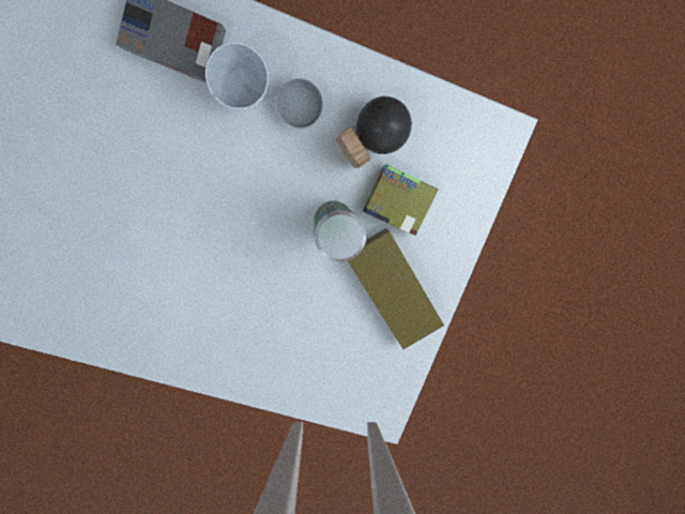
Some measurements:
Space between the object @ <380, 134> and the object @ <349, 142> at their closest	6 mm
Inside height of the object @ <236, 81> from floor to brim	52 mm
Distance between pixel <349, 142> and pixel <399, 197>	105 mm
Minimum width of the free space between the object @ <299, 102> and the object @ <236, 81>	13 mm
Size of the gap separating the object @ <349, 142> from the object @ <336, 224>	47 mm
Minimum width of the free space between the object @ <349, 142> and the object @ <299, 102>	30 mm
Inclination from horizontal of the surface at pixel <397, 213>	0°
